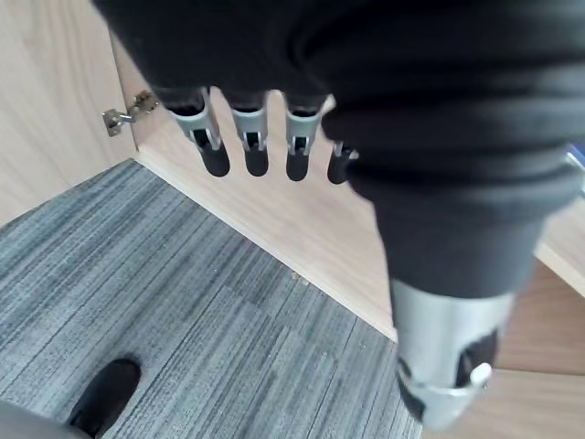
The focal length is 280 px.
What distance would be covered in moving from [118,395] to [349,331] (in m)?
0.457

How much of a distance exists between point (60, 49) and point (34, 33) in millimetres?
31

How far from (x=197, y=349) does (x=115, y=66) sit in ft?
1.531

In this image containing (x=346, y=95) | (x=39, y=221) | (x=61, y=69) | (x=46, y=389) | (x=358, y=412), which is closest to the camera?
(x=346, y=95)

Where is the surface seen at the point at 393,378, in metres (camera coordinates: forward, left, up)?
(0.650, -0.221, -0.355)

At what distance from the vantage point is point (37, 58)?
27.1 centimetres

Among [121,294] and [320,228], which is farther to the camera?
[320,228]

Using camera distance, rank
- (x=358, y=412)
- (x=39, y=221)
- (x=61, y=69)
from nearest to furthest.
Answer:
(x=61, y=69), (x=39, y=221), (x=358, y=412)

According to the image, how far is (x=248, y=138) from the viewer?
14.4cm

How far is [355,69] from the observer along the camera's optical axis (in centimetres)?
4.7

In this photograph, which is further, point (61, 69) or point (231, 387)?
point (231, 387)

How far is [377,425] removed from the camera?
60.2cm

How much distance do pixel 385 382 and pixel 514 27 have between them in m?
0.738

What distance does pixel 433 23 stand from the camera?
37 mm

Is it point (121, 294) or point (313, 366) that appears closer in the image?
point (121, 294)

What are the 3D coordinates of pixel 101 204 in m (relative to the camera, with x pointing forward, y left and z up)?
(0.534, 0.382, 0.044)

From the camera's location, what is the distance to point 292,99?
0.297 ft

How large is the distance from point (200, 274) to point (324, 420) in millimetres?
391

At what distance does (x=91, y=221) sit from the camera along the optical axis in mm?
519

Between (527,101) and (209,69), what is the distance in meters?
0.064

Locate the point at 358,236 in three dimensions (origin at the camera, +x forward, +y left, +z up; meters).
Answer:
(0.671, -0.144, -0.022)

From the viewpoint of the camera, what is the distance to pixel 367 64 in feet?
0.149

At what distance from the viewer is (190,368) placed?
50.6 centimetres
